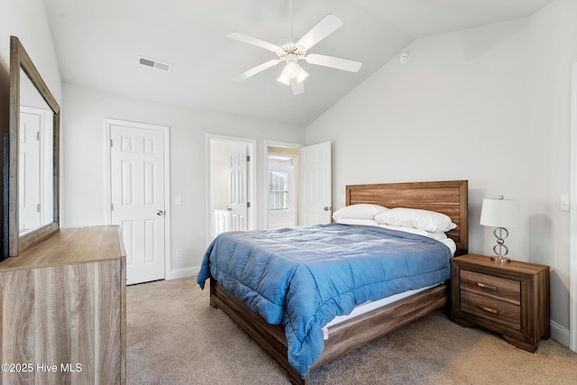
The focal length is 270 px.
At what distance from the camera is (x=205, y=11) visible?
257 centimetres

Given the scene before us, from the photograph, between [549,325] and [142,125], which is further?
[142,125]

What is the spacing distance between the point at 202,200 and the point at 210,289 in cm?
151

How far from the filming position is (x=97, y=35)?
265 centimetres

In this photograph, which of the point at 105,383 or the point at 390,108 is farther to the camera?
the point at 390,108

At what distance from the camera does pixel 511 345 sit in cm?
218

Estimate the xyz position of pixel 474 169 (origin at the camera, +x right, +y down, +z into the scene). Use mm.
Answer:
(2006, -243, 2961)

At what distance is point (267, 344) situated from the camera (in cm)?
199

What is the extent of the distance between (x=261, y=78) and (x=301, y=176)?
1.99 meters

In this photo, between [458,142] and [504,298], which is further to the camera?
[458,142]

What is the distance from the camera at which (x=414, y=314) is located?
2303mm

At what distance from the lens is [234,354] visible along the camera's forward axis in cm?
205

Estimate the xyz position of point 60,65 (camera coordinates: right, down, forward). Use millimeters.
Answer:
(-2417, -1350, 2918)

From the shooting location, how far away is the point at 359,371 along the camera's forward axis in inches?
72.6

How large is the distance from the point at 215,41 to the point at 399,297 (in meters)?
3.07

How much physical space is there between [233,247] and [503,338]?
240 centimetres

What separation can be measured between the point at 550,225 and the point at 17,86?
12.0 ft

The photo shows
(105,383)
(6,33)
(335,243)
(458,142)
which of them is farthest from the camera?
(458,142)

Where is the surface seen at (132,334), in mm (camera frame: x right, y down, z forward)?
(-1333, 1213, 2355)

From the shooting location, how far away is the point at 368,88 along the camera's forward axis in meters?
4.12

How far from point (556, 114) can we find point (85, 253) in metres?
3.41

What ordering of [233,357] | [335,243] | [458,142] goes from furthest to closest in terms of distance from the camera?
[458,142] > [335,243] > [233,357]

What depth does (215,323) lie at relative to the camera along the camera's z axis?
2.55 m
